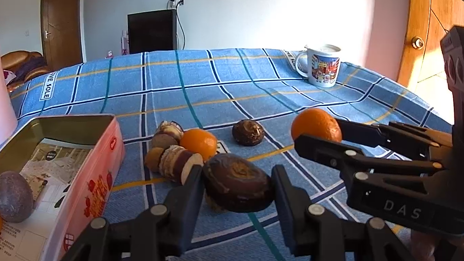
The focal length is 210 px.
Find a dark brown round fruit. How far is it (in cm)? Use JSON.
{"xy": [238, 183], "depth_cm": 10.2}
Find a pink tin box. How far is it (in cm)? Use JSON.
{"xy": [87, 184], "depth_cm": 12.4}
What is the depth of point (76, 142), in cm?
21.1
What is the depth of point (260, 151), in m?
0.241
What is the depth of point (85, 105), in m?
0.313
